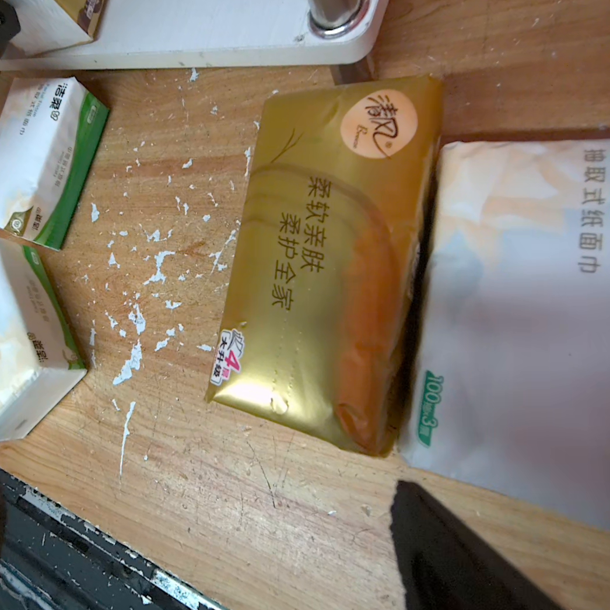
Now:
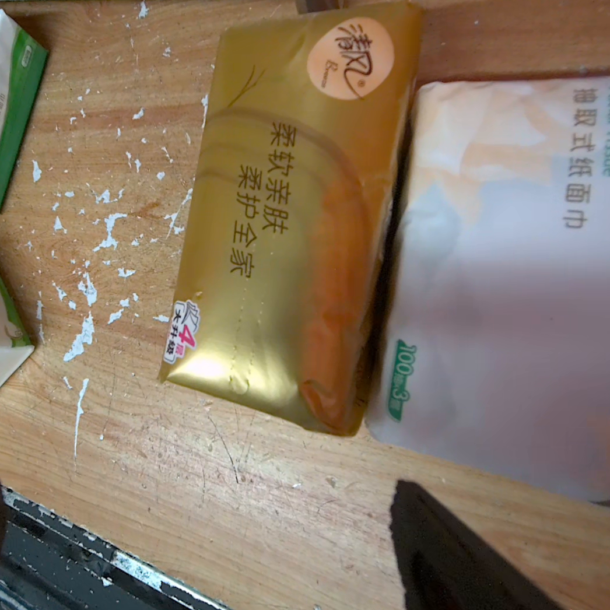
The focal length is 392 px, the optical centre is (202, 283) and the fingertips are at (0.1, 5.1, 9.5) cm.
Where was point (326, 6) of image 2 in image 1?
[359, 75]
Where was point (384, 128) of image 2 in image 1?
[409, 183]
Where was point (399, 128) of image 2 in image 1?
[423, 182]
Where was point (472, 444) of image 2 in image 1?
[497, 469]
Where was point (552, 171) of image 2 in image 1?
[566, 221]
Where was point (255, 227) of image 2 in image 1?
[294, 266]
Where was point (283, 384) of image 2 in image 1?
[319, 405]
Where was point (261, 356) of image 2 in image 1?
[299, 380]
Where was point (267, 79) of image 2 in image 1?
[305, 140]
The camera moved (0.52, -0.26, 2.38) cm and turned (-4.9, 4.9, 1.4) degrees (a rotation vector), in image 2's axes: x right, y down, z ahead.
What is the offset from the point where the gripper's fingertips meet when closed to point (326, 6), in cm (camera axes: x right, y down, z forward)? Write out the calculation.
In image 1: (359, 75)
Lens distortion: small, but non-square pixels can throw off triangulation
Depth by eye ~ 20.8 cm
Right of the camera ~ 6.6 cm
Down from the camera ~ -13.7 cm
From the fingertips = (right, down, depth) - fingertips = (6.6, -13.7, 20.8) - (0.1, 5.1, 9.5) = (6.5, -18.8, 11.3) cm
Between the fingers? no
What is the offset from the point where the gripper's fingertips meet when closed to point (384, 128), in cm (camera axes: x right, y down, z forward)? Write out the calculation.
In image 1: (409, 183)
Lens distortion: small, but non-square pixels can throw off triangulation
Depth by eye ~ 14.6 cm
Right of the camera ~ 6.8 cm
Down from the camera ~ -5.4 cm
From the fingertips = (right, down, depth) - fingertips = (6.8, -5.4, 14.6) - (0.1, 5.1, 9.5) = (6.7, -10.5, 5.1) cm
Between the fingers? no
